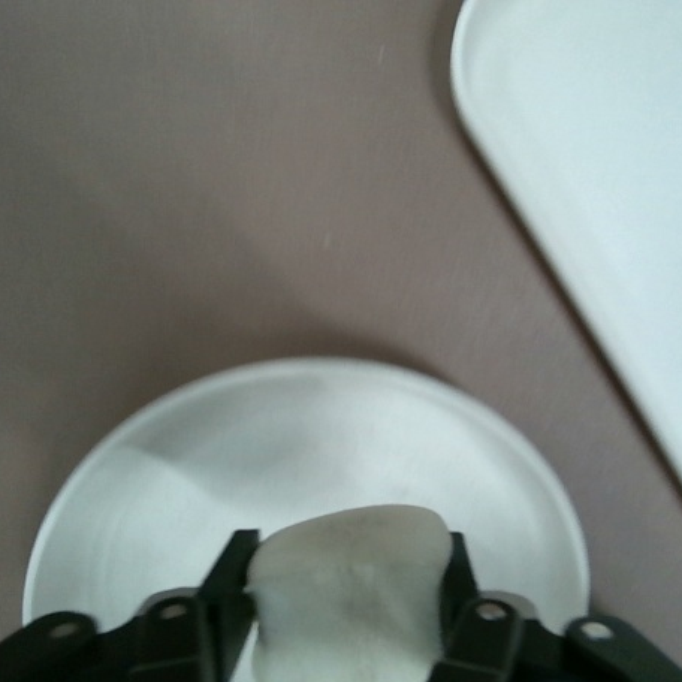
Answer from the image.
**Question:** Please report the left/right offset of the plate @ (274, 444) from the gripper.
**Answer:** 28 mm left.

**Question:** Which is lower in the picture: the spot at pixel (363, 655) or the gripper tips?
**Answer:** The spot at pixel (363, 655).

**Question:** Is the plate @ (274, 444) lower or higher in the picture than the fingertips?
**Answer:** Higher.

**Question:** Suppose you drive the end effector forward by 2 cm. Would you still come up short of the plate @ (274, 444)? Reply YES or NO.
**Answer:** YES.

